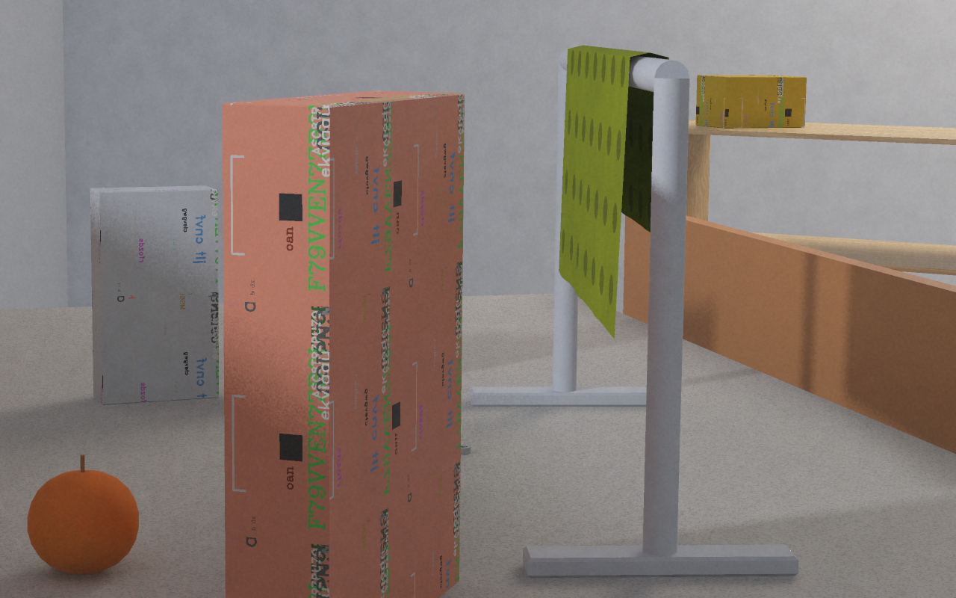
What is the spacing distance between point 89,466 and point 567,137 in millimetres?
442

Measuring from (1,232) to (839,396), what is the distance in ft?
12.197

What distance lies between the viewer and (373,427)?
38.82 inches

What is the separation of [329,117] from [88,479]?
1.071 ft

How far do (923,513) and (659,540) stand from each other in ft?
0.812

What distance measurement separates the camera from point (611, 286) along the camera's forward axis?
1247 millimetres

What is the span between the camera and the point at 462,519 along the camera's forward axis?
50.11 inches

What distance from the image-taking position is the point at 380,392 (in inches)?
39.07

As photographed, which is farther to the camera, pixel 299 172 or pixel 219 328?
pixel 219 328

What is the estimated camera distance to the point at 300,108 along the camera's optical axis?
913 millimetres

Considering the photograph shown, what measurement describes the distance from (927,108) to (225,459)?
3482 millimetres

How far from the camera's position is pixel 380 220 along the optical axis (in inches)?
38.54

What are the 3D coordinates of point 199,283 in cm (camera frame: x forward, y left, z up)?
(165.1, 23.5, 1.3)

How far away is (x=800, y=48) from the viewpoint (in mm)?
4339

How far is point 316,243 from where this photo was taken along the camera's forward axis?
920 mm

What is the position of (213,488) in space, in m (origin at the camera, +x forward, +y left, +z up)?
(1.349, 0.183, -0.131)

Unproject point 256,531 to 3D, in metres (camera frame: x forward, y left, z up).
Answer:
(0.949, 0.107, -0.113)

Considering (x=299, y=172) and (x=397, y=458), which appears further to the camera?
(x=397, y=458)

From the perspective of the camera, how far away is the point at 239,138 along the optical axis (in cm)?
92.5

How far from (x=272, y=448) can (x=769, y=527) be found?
1.439ft

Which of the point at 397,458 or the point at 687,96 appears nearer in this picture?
the point at 397,458

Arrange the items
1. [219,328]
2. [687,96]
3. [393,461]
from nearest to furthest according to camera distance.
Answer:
[393,461] → [687,96] → [219,328]

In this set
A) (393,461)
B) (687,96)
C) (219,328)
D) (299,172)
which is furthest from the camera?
(219,328)
